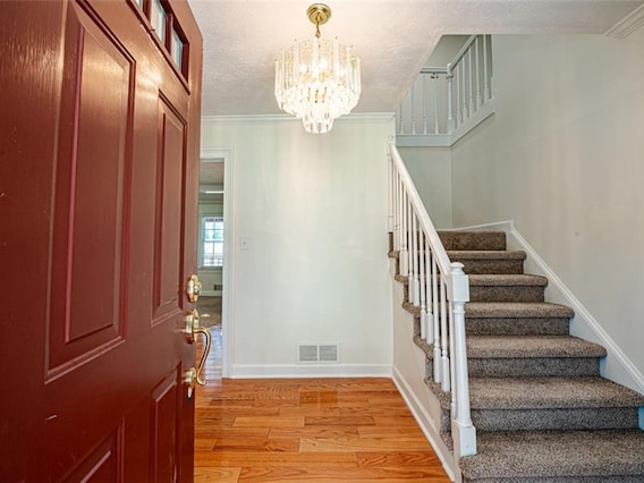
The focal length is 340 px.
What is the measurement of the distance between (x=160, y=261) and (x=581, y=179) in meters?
2.58

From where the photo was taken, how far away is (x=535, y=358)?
2034mm

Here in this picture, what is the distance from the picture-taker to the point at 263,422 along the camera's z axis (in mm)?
2203

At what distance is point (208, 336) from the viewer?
1.06m

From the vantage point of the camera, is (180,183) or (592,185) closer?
(180,183)

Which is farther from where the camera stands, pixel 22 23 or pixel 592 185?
pixel 592 185

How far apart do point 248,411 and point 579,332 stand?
2.26m

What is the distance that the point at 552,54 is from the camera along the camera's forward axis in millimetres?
2517

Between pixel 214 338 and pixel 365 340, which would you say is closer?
pixel 365 340

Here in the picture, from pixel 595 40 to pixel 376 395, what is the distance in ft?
9.13

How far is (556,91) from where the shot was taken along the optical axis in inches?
97.7

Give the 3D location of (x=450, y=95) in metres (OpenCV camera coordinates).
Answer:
(1.59, -1.80, 4.23)

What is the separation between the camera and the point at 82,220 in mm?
538

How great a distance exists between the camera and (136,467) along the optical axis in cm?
72

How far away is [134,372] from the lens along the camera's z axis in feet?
2.32

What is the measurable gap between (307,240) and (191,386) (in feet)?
6.81

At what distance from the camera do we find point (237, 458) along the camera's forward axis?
183 cm

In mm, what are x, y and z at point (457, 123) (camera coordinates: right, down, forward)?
(1623, -1423, 4112)

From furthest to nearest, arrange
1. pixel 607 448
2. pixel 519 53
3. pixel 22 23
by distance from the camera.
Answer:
pixel 519 53, pixel 607 448, pixel 22 23

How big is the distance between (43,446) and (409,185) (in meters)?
2.29

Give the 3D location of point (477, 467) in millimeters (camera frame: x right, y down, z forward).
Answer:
(685, 996, 1508)

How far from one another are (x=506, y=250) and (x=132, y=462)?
321 centimetres

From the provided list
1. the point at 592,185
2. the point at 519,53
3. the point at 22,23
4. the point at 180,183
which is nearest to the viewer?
the point at 22,23
